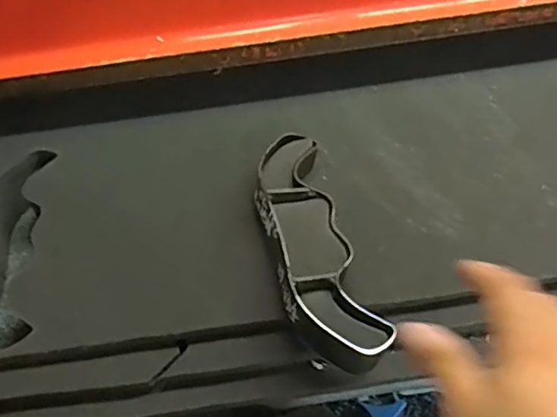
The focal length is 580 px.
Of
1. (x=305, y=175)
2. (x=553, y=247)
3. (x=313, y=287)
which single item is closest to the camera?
(x=313, y=287)

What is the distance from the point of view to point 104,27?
21.85 inches

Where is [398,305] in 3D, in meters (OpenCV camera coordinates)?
(0.092, 0.075, 0.451)

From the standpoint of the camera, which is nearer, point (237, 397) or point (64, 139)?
point (237, 397)

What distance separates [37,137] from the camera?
23.49 inches

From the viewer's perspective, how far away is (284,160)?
51.3 centimetres

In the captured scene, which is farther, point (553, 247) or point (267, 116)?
point (267, 116)

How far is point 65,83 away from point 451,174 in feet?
1.22

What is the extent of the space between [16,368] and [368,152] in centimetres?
35.1

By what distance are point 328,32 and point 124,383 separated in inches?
14.44

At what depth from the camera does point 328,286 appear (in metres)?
0.43

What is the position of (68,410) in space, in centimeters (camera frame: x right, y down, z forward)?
(-15.9, 15.3, 44.4)

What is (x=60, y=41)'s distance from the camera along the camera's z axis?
1.843 ft

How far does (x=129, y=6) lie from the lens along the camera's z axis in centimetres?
54.3

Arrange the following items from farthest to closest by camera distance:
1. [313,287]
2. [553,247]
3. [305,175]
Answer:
1. [305,175]
2. [553,247]
3. [313,287]

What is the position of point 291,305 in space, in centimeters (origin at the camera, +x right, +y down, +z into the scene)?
(1.0, 7.0, 42.2)

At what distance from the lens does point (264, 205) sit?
1.570ft

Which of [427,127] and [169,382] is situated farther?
[427,127]

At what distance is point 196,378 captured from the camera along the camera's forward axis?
0.45m

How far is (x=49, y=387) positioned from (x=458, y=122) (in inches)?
17.04

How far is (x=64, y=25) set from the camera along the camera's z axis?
55.0 centimetres

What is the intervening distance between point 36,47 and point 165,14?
0.13 metres

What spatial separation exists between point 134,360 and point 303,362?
5.06 inches
